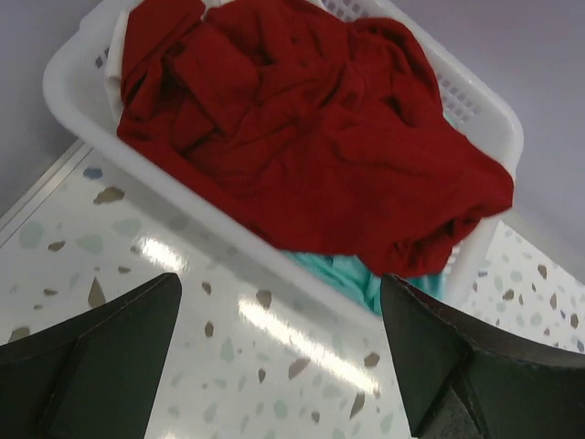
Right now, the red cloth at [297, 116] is 17cm from the gripper tips.
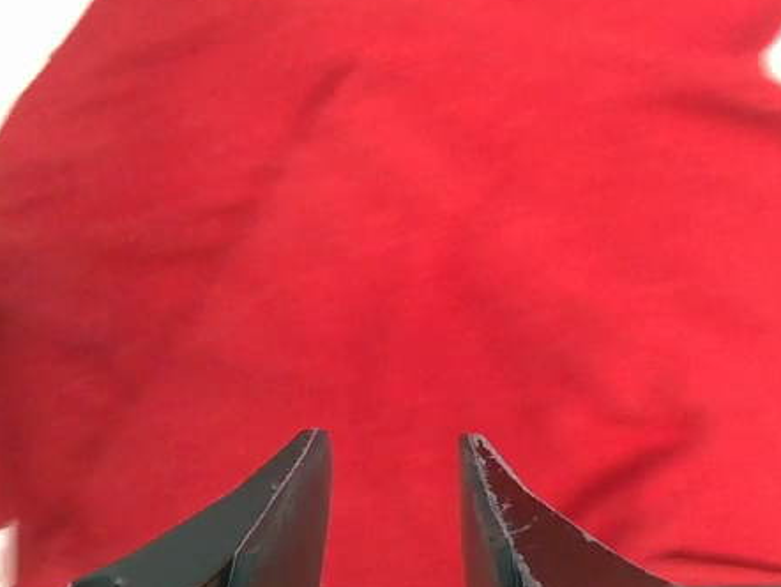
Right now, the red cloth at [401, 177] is 12cm from the gripper tips.
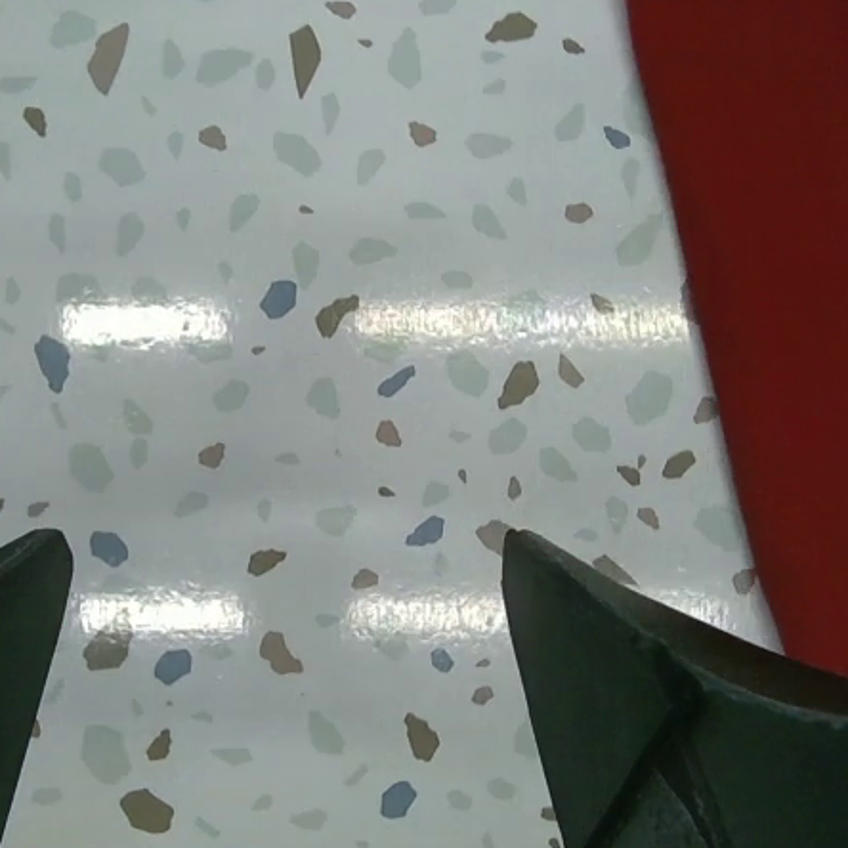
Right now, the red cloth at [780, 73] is 26cm from the gripper tips.
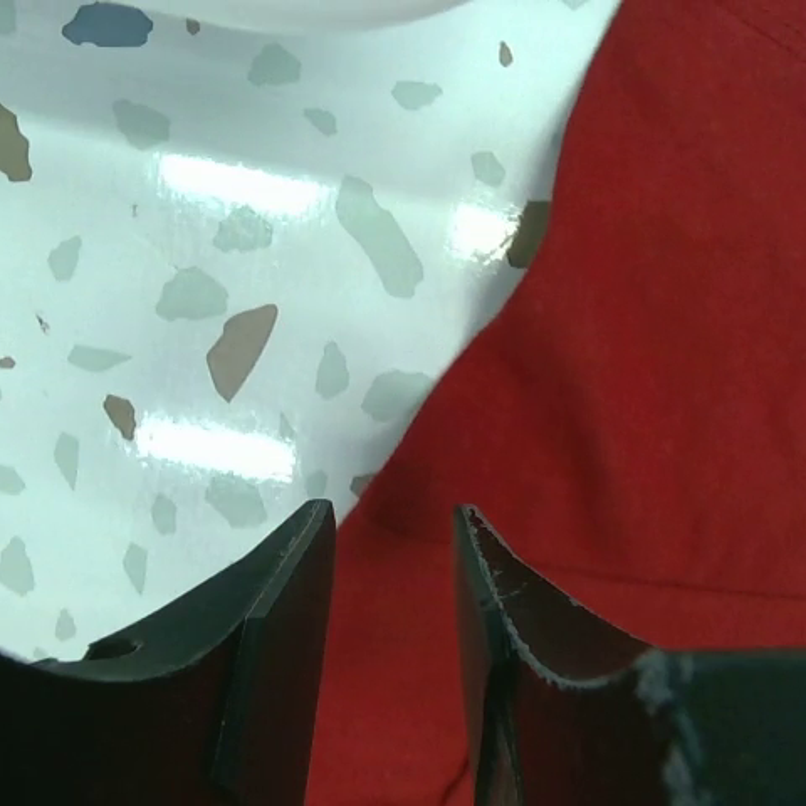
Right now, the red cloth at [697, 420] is 9cm from the gripper tips.
